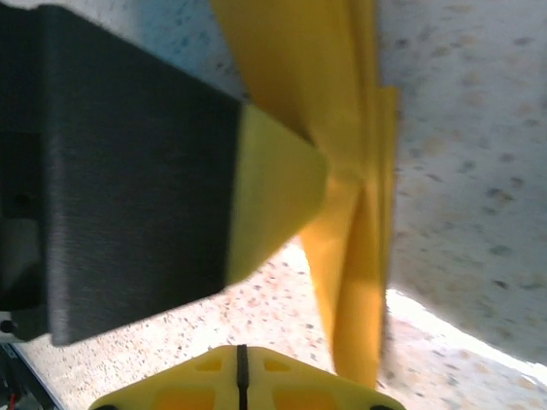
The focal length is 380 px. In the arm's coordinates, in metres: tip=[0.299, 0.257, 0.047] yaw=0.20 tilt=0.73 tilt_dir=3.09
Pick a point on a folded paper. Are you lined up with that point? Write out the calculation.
Folded paper: pixel (354, 230)
Spot straight below the gripper: (318, 308)
Gap right in the image ~ 0.010 m
Gap up in the image ~ 0.028 m
Image right, in the arm's axes = (cos(yaw), sin(yaw)) = (cos(0.20), sin(0.20)) = (0.980, 0.199)
Image up, in the arm's axes = (-sin(yaw), cos(yaw)) = (-0.199, 0.980)
Move = gap right * image right + gap up * image up = 0.010 * (0.980, 0.199) + 0.028 * (-0.199, 0.980) = (0.004, 0.029) m
Target = tip + move = (0.299, 0.257) + (0.004, 0.029) = (0.303, 0.286) m
Length of the move = sqrt(0.004**2 + 0.029**2) = 0.029 m
Lined up (within 0.02 m)? 0.029 >= 0.02, so no
